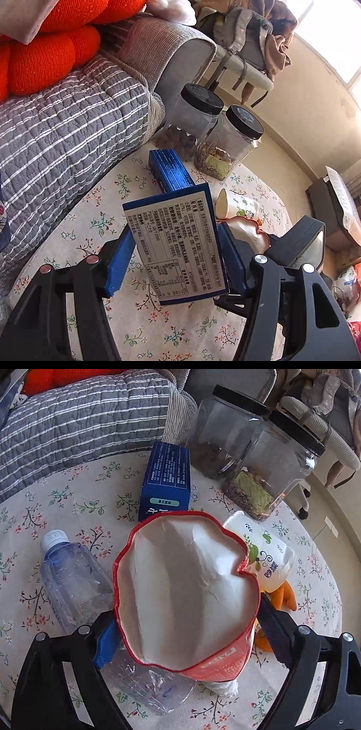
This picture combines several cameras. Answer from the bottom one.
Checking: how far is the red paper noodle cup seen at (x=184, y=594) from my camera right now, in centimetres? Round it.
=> around 7 cm
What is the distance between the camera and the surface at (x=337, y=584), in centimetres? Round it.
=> around 62 cm
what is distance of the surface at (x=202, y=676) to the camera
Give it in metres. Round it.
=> around 0.07 m
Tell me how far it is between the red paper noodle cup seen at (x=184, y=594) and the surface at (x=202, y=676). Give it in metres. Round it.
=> around 0.04 m
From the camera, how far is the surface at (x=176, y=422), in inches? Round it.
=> around 9 in
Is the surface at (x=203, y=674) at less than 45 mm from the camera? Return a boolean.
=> false
